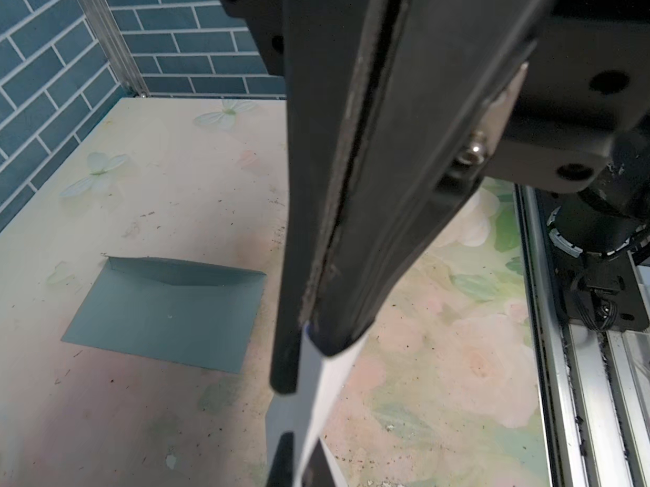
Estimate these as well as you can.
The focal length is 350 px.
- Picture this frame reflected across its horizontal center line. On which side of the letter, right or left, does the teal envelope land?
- left
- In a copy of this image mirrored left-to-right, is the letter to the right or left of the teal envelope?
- left
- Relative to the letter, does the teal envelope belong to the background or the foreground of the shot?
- the background
